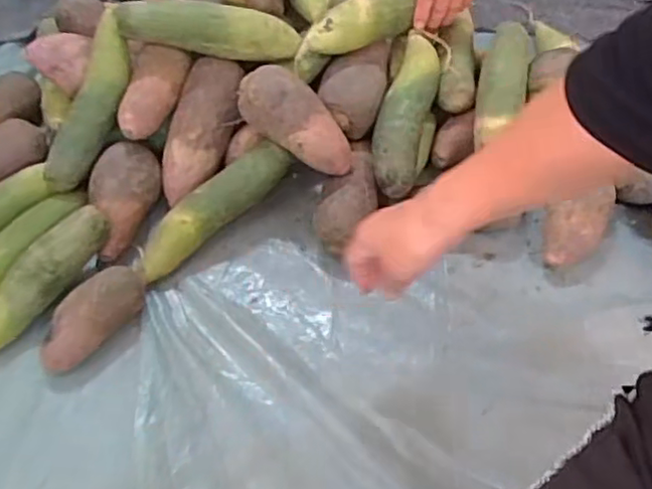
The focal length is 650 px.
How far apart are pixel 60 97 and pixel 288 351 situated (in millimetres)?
447

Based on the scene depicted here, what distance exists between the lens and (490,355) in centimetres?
69.3

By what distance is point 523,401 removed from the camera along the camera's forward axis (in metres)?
0.662

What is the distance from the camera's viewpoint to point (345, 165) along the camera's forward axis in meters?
0.727

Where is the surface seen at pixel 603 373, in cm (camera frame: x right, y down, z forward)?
(29.1, 13.6, 68.5)

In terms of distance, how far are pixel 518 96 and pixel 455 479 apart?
1.389 feet

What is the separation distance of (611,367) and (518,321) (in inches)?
4.10

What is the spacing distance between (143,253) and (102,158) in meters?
0.122

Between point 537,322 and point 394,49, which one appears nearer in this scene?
point 537,322

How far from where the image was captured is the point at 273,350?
695mm

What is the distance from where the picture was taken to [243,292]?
735 mm

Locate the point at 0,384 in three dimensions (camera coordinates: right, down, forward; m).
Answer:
(-0.332, 0.143, 0.666)

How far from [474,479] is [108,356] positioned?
389mm

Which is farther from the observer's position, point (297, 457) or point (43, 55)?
point (43, 55)

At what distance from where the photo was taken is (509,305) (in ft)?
2.408

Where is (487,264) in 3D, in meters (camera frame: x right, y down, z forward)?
(0.189, 0.023, 0.766)

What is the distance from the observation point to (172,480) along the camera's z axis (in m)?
0.608

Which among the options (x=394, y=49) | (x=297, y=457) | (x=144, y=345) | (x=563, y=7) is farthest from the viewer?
(x=563, y=7)

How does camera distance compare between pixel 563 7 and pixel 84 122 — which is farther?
pixel 563 7

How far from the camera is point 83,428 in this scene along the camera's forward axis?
2.090ft

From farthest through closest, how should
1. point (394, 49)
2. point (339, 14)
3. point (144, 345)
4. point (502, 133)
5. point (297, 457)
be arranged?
1. point (394, 49)
2. point (339, 14)
3. point (144, 345)
4. point (297, 457)
5. point (502, 133)

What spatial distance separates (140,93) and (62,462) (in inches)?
16.01

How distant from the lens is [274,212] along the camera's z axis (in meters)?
0.806
